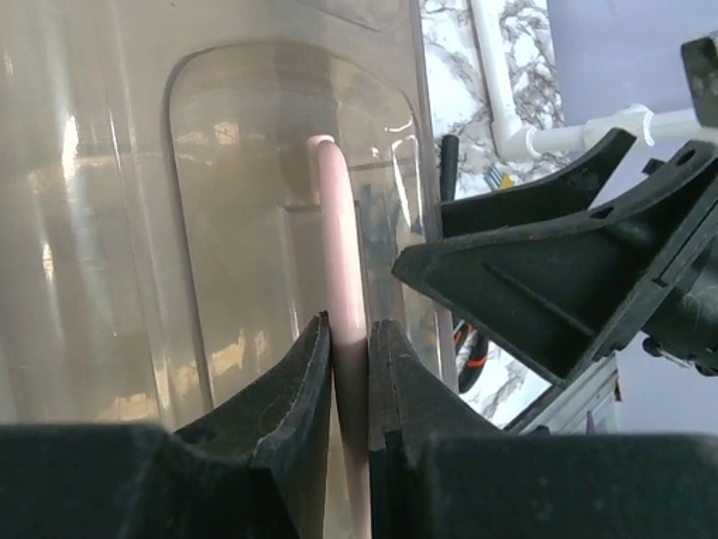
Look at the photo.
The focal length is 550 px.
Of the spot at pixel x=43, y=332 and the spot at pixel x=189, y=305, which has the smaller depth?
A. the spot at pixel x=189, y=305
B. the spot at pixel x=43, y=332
B

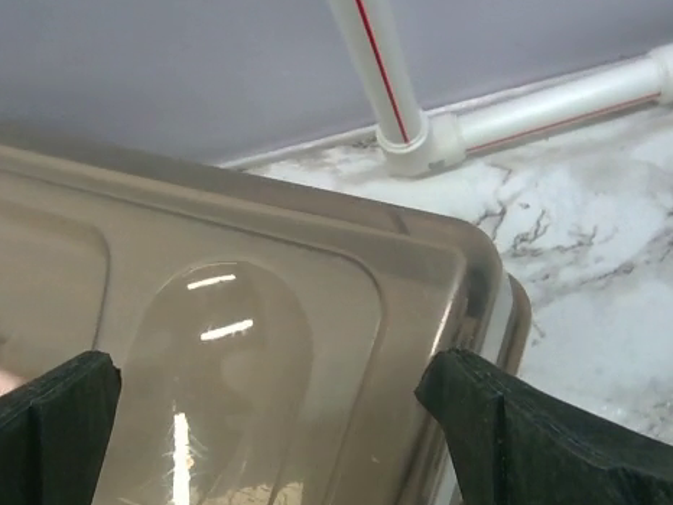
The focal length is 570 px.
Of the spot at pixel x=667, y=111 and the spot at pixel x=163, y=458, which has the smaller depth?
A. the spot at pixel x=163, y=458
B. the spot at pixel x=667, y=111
A

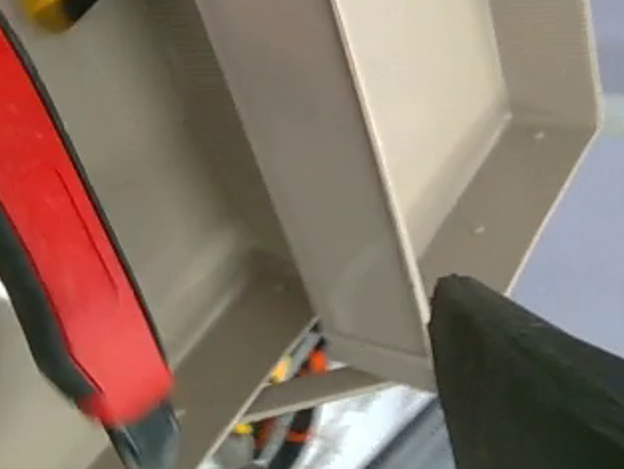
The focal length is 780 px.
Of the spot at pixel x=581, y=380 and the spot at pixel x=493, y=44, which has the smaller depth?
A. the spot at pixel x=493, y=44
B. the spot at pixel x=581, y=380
B

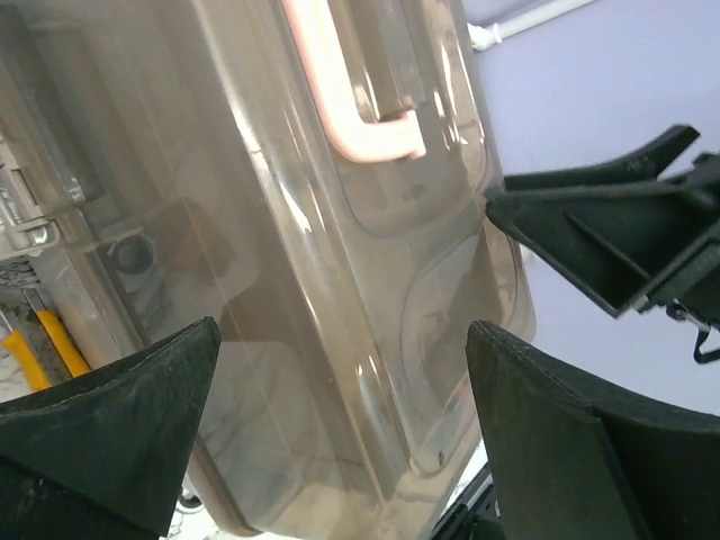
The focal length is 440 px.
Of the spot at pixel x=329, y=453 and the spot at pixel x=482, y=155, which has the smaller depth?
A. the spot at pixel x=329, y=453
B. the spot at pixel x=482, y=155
A

